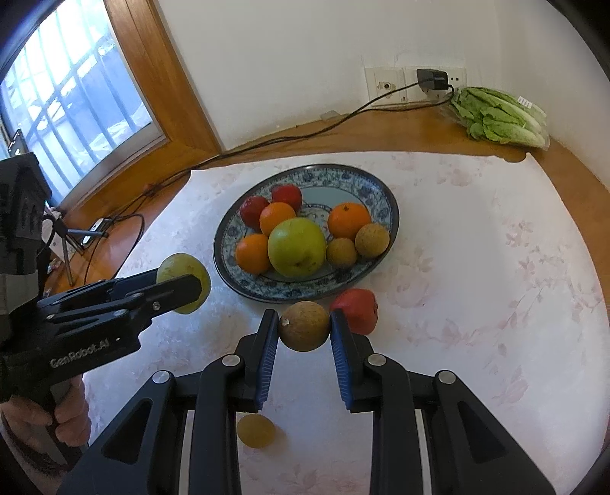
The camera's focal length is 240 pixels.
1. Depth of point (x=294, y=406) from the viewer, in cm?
Somewhere near 13.1 cm.
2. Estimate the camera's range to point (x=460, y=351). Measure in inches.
4.8 in from the camera.
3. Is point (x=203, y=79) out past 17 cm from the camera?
yep
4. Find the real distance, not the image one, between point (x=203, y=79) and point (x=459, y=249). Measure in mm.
Close to 494 mm.
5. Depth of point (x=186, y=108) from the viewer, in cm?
35.3 cm.
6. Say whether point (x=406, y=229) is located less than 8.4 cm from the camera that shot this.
nope
